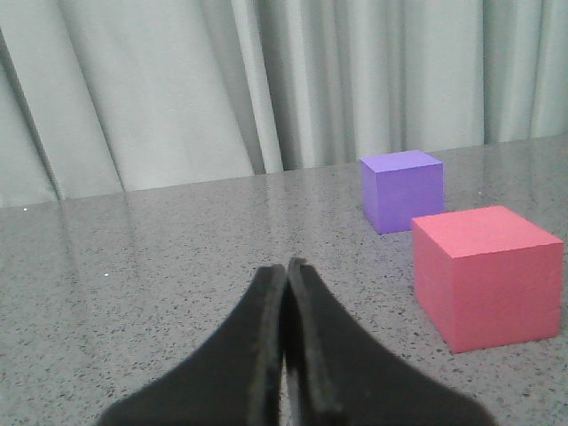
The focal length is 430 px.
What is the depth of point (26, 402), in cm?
24.7
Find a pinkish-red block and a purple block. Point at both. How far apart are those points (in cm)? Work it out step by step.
Pinkish-red block: at (488, 266), depth ≈ 22.7 cm
Purple block: at (401, 182), depth ≈ 38.5 cm
Difference across the image ≈ 4.8 cm
Depth difference = 38.5 − 22.7 = 15.8 cm
Total distance = √(difference across the image² + depth difference²) = √(4.8² + 15.8²) = 16.5 cm
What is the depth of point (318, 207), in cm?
49.0
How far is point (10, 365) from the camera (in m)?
0.282
